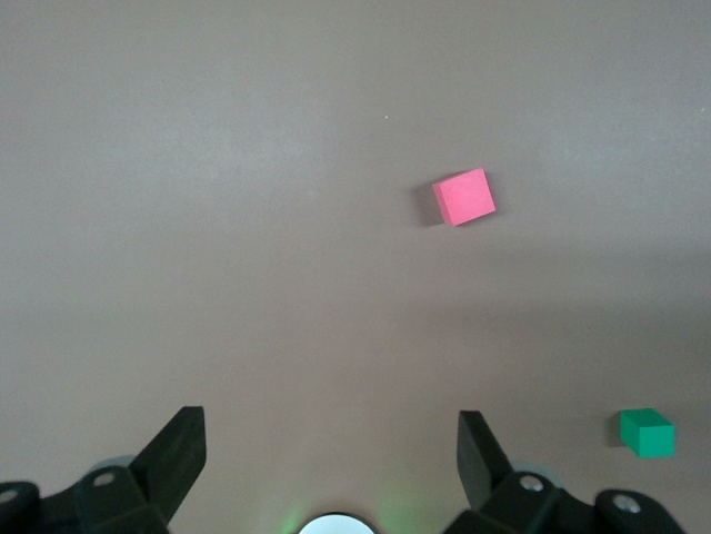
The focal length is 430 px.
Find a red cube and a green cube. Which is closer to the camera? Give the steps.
Red cube: at (464, 197), depth ≈ 56.0 cm
Green cube: at (647, 433), depth ≈ 62.3 cm
Depths: 56.0 < 62.3
Closer: red cube
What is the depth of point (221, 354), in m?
0.67
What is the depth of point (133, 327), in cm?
66.8
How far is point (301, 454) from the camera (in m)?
0.70
